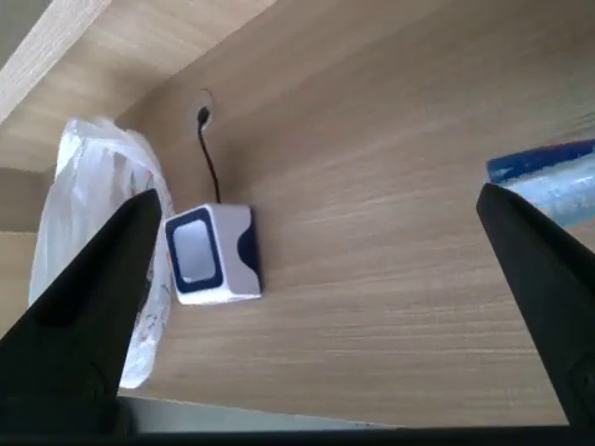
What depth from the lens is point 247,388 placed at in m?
0.477

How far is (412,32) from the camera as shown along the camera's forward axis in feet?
1.276

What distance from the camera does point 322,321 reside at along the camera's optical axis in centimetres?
42.0

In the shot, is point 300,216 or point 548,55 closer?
point 548,55

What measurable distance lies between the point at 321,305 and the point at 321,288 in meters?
0.018

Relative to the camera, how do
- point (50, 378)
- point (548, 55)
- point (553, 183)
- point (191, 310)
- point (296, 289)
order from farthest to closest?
point (191, 310) → point (296, 289) → point (548, 55) → point (553, 183) → point (50, 378)

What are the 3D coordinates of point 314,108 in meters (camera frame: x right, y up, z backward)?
(0.019, 0.129, -0.453)

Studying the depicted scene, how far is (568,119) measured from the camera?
308 millimetres

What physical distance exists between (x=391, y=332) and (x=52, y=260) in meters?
0.480

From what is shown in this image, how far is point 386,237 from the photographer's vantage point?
0.387 m

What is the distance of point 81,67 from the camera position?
559mm

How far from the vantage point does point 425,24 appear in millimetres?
382

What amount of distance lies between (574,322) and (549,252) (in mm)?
16

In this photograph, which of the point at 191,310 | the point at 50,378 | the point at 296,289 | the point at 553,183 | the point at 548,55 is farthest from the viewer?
the point at 191,310

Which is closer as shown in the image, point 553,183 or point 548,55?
point 553,183

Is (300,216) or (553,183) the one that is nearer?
(553,183)

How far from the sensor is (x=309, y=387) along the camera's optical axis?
42.4 centimetres

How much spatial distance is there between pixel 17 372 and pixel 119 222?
0.142ft

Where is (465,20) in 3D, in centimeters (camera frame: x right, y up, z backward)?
(14.9, 18.0, -36.0)

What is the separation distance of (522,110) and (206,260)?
334mm

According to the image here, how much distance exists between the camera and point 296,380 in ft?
1.425

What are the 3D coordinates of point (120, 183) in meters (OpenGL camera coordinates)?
(-0.292, 0.065, -0.657)

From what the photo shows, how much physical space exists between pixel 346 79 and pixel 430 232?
18.6cm
